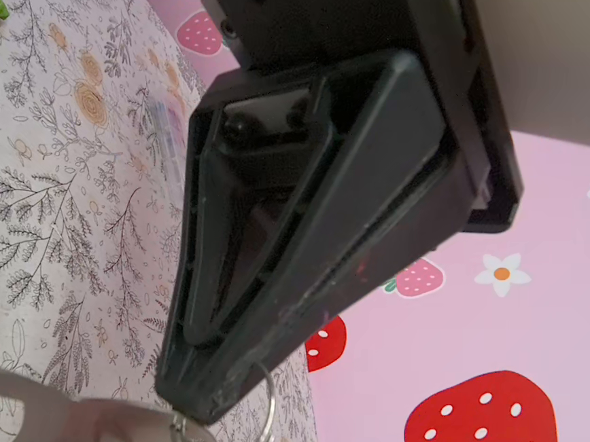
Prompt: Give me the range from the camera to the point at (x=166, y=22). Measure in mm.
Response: 664 millimeters

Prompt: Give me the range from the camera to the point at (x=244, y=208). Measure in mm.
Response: 129 millimeters

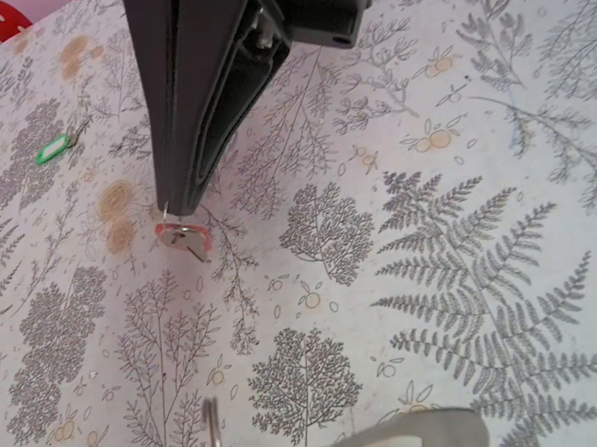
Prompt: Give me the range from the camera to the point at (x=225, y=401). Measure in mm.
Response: 274 millimeters

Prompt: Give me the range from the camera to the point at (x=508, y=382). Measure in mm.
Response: 235 millimeters

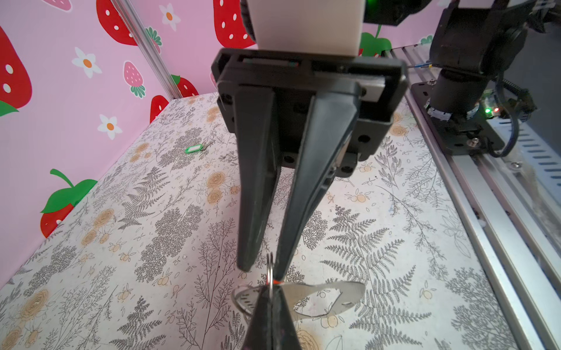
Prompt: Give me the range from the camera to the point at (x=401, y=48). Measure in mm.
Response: 547 millimeters

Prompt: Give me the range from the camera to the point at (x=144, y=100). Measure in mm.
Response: 656 millimeters

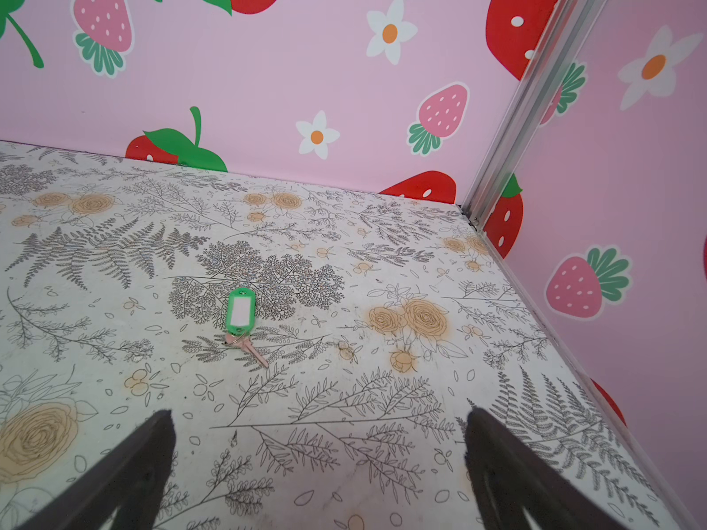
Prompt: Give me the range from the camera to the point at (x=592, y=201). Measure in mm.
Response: 348 millimeters

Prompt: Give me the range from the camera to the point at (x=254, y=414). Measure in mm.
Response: 185 millimeters

